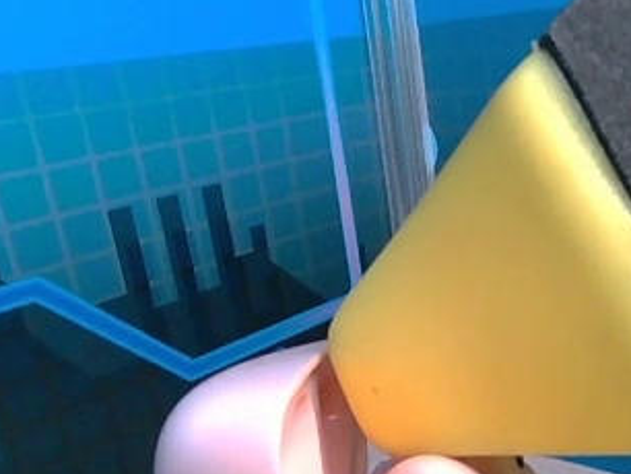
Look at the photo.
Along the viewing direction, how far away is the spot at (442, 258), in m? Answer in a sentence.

It's roughly 0.067 m from the lens.

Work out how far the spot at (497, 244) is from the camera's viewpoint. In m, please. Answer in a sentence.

It's roughly 0.062 m from the lens.

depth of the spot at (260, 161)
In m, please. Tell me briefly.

About 0.741 m.

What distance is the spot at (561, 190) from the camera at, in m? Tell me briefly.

Estimated at 0.058 m.

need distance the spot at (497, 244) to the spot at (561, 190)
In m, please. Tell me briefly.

0.007 m

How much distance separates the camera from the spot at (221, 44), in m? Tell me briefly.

Roughly 0.709 m from the viewpoint.

